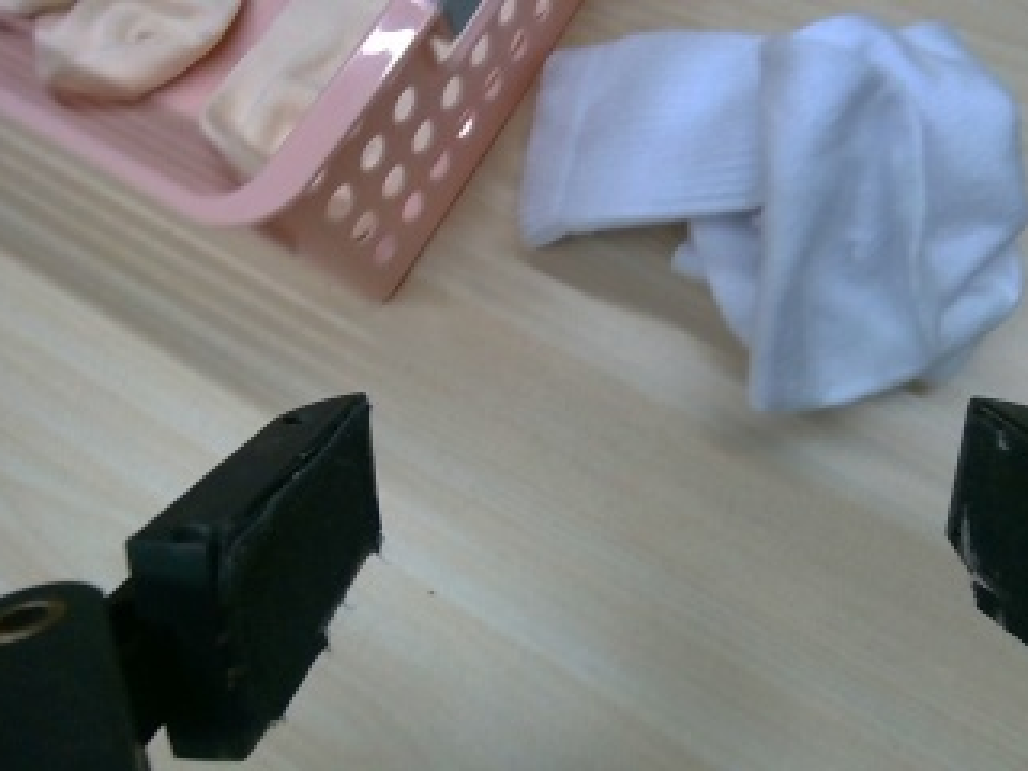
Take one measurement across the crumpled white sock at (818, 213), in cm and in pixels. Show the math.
True span: about 13.5 cm
Opposite edges: (525, 237), (1025, 197)
Span in pixels = sqrt((1025 - 525)^2 + (237 - 197)^2) = 502 px
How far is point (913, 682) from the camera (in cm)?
18.5
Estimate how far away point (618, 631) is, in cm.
19.5
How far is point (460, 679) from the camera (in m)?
0.20
